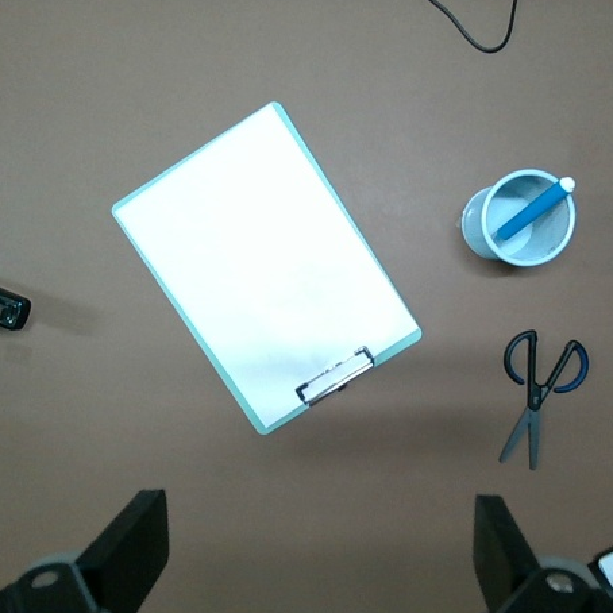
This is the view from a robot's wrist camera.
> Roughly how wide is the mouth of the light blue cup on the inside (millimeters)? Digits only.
81
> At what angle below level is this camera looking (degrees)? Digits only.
83
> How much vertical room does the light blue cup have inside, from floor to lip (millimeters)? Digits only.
89
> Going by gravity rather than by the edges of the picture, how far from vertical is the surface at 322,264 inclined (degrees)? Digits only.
90
